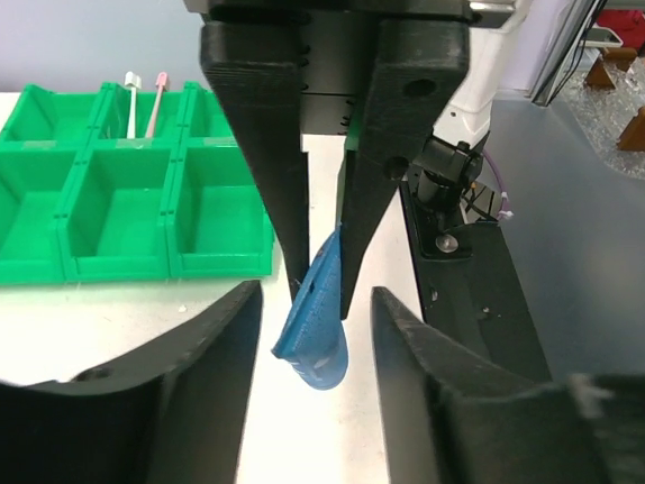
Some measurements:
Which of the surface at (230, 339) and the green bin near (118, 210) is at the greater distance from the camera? green bin near (118, 210)
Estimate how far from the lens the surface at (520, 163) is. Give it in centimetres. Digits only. 71.5
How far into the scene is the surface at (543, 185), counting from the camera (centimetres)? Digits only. 68.6
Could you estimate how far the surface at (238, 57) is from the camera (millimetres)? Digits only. 99
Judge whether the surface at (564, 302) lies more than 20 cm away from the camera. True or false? True.
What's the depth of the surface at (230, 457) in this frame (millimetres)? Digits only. 111
